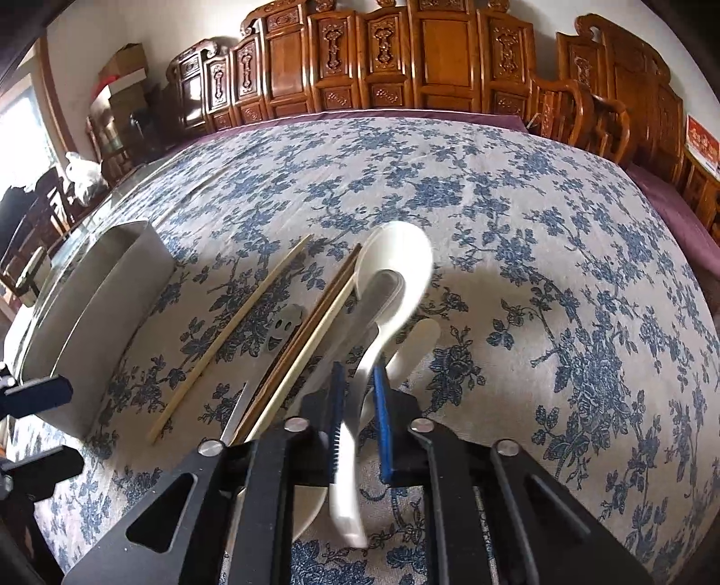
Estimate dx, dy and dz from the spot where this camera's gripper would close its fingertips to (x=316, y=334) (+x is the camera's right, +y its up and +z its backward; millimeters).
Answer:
(-24, 20, -22)

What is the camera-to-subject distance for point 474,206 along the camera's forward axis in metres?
0.22

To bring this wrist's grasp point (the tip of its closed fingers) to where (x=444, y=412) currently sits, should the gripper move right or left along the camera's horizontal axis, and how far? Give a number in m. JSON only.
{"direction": "right", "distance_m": 0.040}

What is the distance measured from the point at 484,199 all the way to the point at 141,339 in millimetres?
324

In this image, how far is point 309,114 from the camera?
100.8 centimetres

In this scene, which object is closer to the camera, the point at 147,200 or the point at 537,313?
the point at 537,313

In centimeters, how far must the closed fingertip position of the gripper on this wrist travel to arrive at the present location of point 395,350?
2.8

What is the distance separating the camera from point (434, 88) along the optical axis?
2.587 ft

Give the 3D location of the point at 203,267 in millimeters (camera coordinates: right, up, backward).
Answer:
(-136, 32, -216)

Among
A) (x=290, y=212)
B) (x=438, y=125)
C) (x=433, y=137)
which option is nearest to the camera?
(x=290, y=212)

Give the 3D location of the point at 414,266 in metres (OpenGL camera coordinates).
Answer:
(0.030, 0.020, -0.148)

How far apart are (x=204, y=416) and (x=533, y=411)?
0.586ft

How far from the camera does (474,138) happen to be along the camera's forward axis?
33.4cm

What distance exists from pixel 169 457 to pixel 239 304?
0.378 ft

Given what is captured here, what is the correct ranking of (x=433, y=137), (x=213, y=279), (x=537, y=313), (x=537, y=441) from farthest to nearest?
(x=433, y=137) > (x=213, y=279) > (x=537, y=313) > (x=537, y=441)

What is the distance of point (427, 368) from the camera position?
0.14m

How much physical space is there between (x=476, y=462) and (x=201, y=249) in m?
0.27

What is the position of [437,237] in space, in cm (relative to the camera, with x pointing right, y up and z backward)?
(5.9, 4.9, -19.8)

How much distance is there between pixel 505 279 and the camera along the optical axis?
16.6 centimetres

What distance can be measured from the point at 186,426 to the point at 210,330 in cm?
6.8

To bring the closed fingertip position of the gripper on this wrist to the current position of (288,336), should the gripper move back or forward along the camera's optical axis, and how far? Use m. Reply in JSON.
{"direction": "forward", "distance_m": 0.031}

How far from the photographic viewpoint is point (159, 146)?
1203 mm

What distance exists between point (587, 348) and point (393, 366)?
123mm

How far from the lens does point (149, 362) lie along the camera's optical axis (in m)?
0.16

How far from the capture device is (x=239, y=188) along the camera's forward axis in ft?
1.01

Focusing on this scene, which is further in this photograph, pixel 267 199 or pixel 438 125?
pixel 438 125
